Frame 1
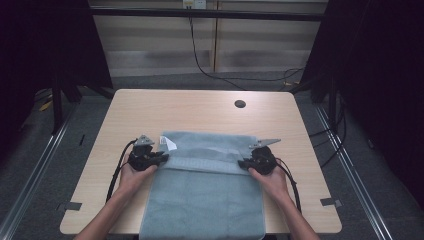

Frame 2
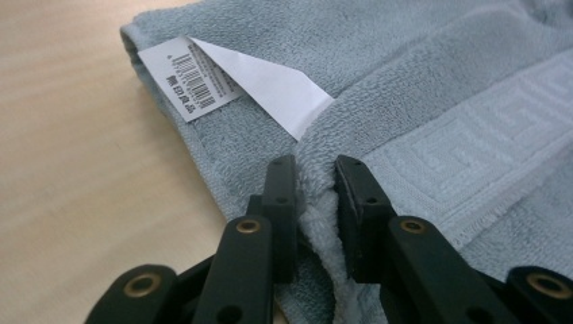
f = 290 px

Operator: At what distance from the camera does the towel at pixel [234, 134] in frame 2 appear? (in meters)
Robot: 0.121 metres
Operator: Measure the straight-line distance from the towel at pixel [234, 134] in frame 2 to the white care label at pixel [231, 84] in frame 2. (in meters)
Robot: 0.030 metres
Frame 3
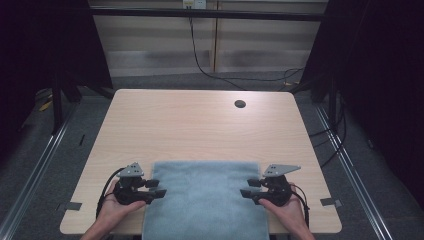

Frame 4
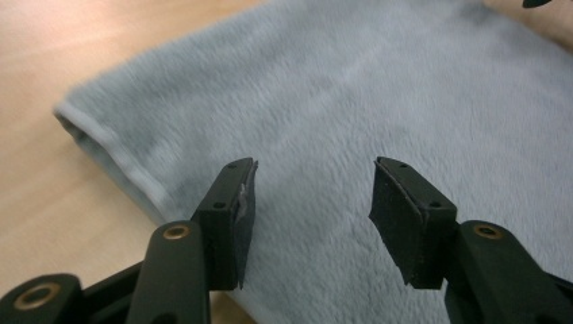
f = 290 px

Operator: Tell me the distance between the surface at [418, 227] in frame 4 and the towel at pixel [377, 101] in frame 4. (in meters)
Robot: 0.129 metres
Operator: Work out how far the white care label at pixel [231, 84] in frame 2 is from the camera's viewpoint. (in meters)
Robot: 0.137 metres
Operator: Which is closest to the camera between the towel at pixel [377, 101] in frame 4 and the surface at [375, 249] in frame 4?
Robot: The surface at [375, 249] in frame 4
